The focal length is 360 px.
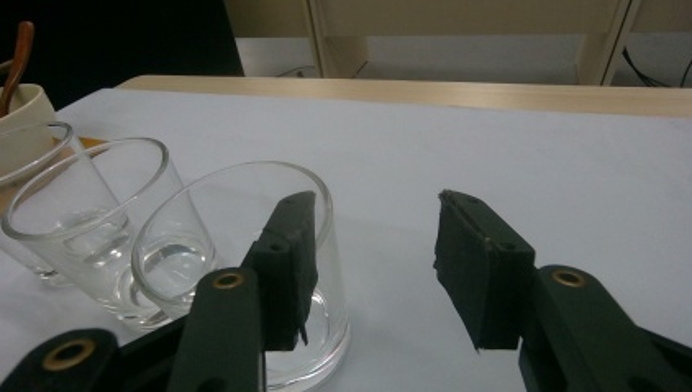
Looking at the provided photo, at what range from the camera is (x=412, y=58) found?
2.214 m

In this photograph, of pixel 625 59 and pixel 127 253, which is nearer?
pixel 127 253

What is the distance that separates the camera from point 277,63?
96.13 inches

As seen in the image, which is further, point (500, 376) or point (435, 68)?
point (435, 68)

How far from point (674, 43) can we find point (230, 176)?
2.440 m

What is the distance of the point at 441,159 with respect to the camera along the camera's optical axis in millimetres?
280

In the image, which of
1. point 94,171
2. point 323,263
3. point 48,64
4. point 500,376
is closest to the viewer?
point 323,263

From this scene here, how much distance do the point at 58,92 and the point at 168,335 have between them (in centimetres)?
121.5

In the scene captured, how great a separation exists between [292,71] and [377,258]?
7.456 feet

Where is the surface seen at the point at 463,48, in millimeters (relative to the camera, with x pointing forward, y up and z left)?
(2220, 923, -733)

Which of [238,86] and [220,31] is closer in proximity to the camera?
[238,86]

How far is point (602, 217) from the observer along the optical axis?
0.215 metres

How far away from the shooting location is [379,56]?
2.295 metres

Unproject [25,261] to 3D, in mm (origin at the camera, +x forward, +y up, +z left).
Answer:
(221, -41, 200)

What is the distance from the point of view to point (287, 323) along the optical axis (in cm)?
8.0

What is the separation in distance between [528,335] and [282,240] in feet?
0.178

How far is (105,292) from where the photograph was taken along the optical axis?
174 mm

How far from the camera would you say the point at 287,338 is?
0.081 meters

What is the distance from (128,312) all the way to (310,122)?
23.0cm

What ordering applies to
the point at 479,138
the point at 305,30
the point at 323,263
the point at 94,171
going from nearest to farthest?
1. the point at 323,263
2. the point at 94,171
3. the point at 479,138
4. the point at 305,30

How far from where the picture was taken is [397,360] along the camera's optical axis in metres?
0.167

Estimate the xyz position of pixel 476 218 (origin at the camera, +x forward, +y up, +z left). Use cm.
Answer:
(8.2, -0.5, -3.0)

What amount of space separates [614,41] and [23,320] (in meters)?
1.710
